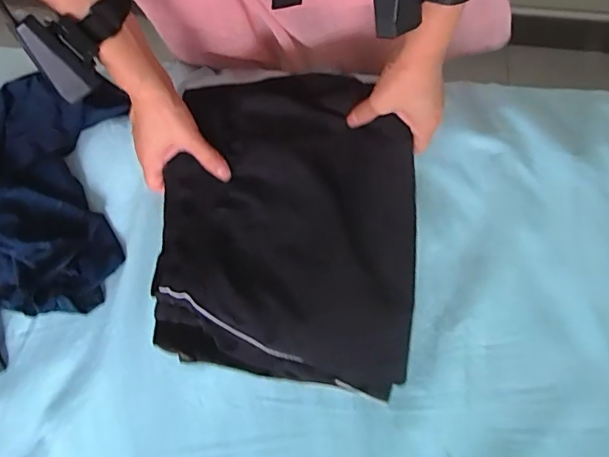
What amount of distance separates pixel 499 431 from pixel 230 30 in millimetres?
495

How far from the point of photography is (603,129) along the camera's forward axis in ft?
1.859

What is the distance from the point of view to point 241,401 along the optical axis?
0.496m

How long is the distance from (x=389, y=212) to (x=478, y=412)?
207 mm

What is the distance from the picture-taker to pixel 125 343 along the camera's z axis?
19.70 inches

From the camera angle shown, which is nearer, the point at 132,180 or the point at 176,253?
the point at 176,253

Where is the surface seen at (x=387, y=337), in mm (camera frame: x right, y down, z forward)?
(76, 100, 469)

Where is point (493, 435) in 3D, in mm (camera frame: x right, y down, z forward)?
(177, 194, 481)

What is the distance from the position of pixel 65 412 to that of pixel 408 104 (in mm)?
438

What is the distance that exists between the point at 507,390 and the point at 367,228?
20.6 centimetres

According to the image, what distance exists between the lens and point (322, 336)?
46.0 centimetres

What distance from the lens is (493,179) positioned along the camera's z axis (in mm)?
538

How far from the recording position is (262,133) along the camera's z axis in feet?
1.693

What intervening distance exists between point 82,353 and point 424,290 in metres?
0.352

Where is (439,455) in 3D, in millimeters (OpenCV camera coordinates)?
(126, 213, 479)

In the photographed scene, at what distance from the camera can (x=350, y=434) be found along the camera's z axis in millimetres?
484

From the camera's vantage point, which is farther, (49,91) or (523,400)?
(49,91)

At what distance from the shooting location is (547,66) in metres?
1.136

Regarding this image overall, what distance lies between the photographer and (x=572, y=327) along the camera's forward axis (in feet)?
1.669

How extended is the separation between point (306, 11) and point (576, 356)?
0.449m

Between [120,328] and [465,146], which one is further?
[465,146]
